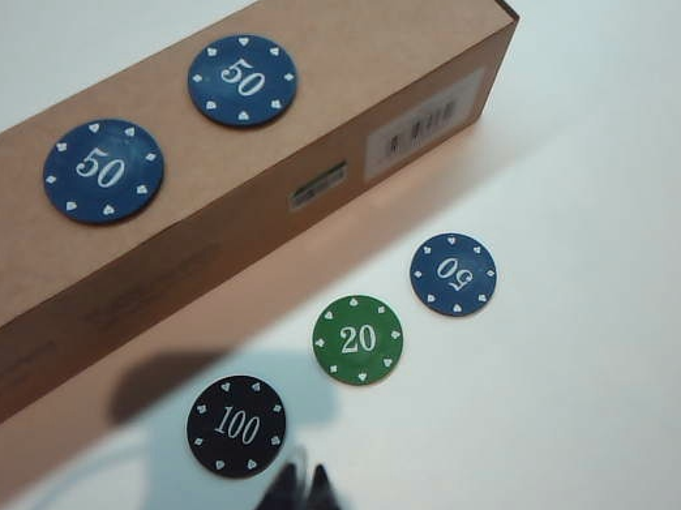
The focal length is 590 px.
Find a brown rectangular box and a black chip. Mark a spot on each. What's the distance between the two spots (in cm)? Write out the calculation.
Brown rectangular box: at (360, 29), depth ≈ 22.7 cm
Black chip: at (236, 427), depth ≈ 23.9 cm
Gap in the image plane ≈ 16.4 cm
Depth gap = 23.9 - 22.7 = 1.2 cm
Straight-line distance = √(gap in the image plane² + depth gap²) = √(16.4² + 1.2²) = 16.4 cm
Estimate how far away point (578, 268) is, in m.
0.270
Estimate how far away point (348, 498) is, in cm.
23.3
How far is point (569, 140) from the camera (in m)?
0.293
